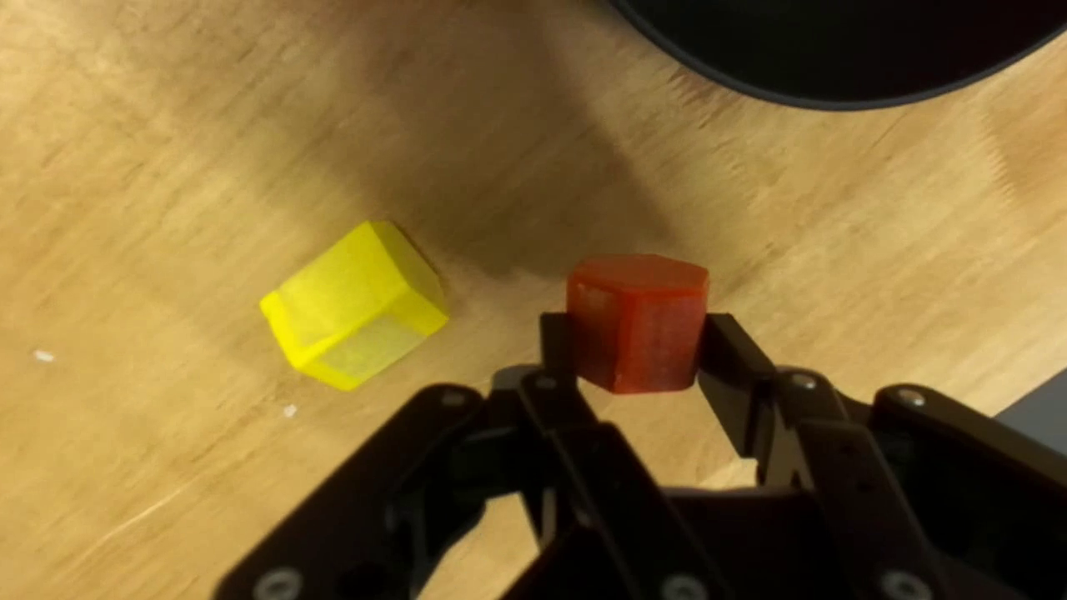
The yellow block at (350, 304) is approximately 5.1 cm in width.
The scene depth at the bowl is 16.0 cm.
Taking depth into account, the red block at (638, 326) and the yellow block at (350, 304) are 7.9 cm apart.
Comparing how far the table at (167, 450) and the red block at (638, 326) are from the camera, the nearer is the red block.
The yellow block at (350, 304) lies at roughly 16.9 cm from the camera.
